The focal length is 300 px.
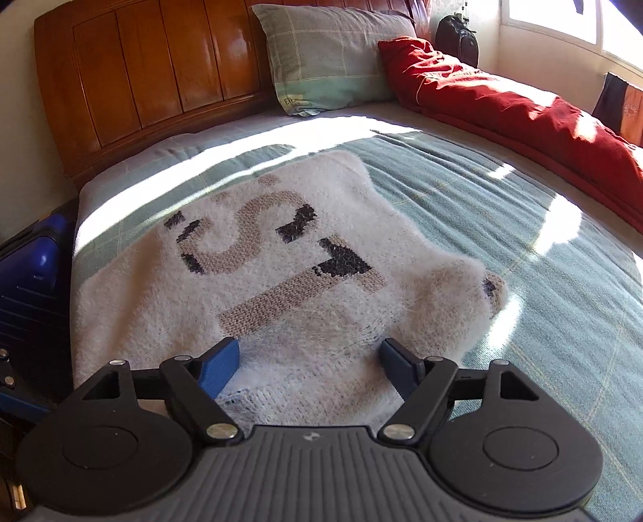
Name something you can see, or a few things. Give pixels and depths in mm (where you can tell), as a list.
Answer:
- blue suitcase (28, 289)
- checked pillow (330, 56): 678 mm
- sweater (249, 281): 174 mm
- wooden headboard (153, 80): 583 mm

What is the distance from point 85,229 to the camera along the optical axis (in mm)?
394

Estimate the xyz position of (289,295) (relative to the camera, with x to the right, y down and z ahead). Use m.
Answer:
(-0.011, 0.010, 0.164)

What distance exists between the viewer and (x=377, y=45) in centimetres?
72.1

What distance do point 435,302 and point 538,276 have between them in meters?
0.206

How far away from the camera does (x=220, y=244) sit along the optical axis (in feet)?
0.653

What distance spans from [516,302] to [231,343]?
0.254m

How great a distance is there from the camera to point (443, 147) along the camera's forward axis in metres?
0.512

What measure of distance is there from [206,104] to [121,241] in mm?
567

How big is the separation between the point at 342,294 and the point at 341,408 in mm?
68

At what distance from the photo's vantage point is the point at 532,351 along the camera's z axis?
0.194m

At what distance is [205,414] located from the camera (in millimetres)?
63

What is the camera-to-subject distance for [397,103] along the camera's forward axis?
815mm

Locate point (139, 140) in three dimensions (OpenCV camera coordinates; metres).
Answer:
(-0.453, -0.363, 0.647)

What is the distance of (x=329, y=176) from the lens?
0.907 ft

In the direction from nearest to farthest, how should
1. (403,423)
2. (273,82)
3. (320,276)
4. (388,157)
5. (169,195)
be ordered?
(403,423), (320,276), (169,195), (388,157), (273,82)

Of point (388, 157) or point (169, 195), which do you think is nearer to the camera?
point (169, 195)

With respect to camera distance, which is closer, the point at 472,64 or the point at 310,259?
the point at 310,259
